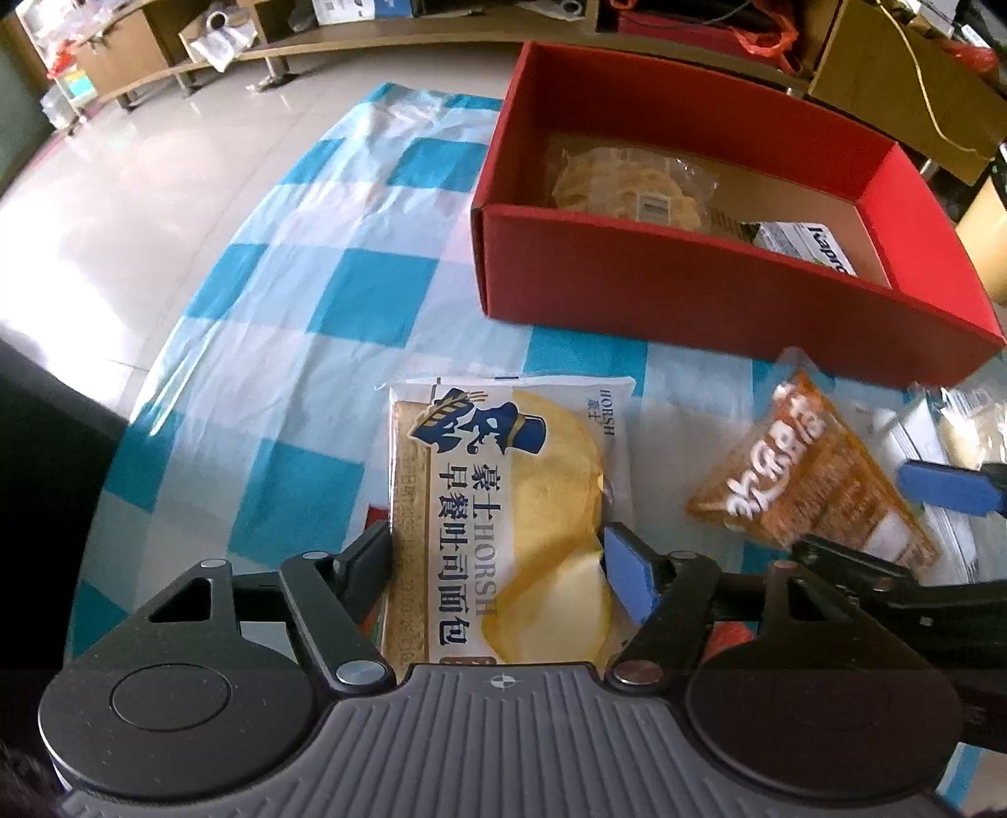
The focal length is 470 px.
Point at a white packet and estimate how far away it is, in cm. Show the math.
Location: (498, 467)
Edge pixels: (392, 523), (598, 526)
Span in the image = sqrt((598 - 392)^2 + (526 - 523)^2) = 206 px
Physical span ≈ 6.4 cm
Distance = focal length * physical span / span in the image = 470 * 6.4 / 206 = 14.6 cm
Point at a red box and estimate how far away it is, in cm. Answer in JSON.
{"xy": [547, 265], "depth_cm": 17.5}
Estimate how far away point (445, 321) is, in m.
0.218
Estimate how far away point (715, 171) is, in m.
0.267
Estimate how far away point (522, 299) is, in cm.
19.7
